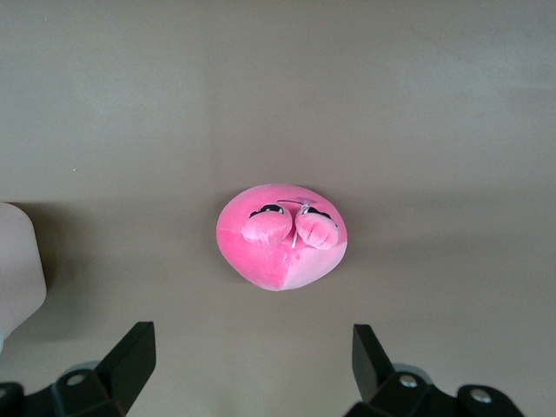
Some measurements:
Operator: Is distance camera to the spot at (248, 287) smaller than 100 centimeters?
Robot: yes
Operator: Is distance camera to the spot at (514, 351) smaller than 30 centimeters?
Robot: no
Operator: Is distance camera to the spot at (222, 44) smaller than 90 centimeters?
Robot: yes
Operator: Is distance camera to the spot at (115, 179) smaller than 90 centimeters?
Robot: yes
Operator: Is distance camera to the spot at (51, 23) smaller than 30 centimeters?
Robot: no
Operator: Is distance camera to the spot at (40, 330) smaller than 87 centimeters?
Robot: yes
